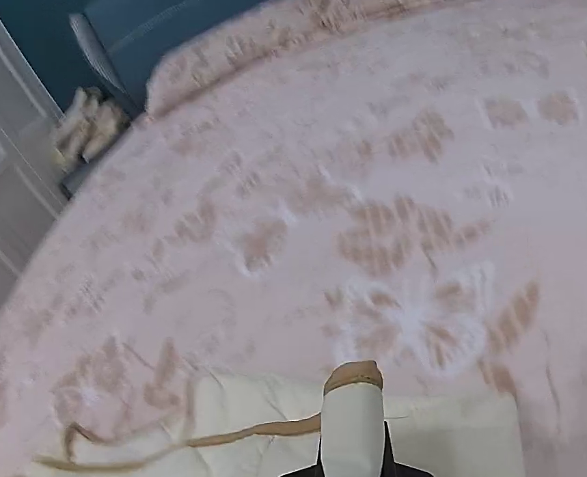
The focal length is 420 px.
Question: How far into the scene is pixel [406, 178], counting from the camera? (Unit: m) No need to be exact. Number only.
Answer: 0.40

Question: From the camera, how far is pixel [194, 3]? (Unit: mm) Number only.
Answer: 1516

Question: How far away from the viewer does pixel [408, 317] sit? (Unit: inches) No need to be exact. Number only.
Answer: 11

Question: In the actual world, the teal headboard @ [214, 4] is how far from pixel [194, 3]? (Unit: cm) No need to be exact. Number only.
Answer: 9

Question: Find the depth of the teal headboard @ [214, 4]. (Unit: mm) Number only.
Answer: 1508

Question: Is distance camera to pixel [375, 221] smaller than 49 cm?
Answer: Yes.

